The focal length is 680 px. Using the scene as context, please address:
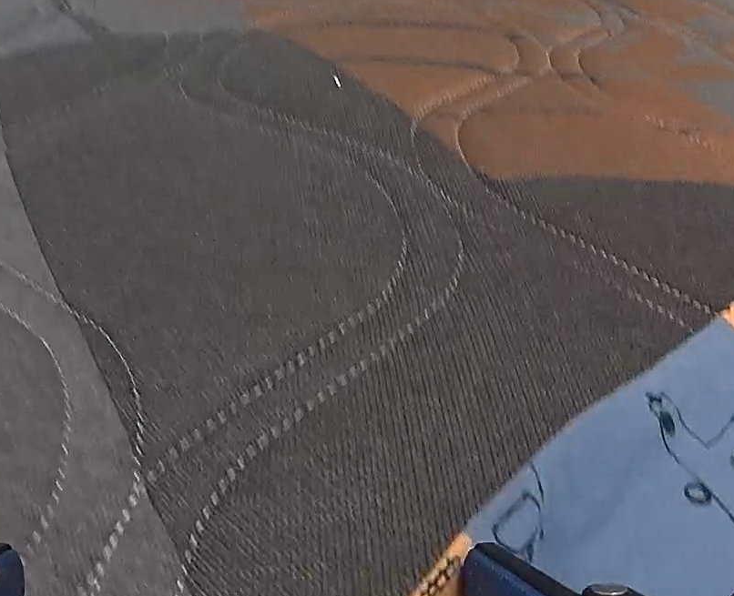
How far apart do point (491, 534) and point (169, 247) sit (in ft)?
0.585

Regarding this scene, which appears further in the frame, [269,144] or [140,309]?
[269,144]

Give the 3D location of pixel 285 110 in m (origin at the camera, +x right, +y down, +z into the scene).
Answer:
(-0.042, -0.105, 0.367)

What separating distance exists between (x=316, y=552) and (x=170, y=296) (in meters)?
0.120

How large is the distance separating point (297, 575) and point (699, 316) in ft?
0.655

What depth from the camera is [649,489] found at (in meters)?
0.190

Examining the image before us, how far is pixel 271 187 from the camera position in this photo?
1.009 ft

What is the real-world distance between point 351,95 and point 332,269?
0.160 meters

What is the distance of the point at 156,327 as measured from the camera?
23.8 centimetres

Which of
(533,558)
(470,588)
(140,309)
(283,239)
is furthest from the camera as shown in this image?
(283,239)

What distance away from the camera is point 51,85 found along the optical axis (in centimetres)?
39.7

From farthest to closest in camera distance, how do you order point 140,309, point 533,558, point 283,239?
point 283,239 → point 140,309 → point 533,558

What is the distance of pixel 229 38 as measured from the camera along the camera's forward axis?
1.486ft

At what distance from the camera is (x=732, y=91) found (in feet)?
1.537

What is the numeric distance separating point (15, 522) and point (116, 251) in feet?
0.422

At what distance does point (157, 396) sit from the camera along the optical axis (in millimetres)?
215

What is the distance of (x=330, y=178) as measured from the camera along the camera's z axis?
31.6 centimetres

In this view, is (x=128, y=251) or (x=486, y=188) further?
(x=486, y=188)

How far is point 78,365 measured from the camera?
222mm

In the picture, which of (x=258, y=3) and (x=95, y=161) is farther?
(x=258, y=3)

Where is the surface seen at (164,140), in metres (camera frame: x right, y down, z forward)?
(-0.103, -0.085, 0.339)

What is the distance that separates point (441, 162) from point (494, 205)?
4.1cm

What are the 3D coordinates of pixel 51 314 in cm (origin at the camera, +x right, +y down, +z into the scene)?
(-12.0, 0.4, 24.1)
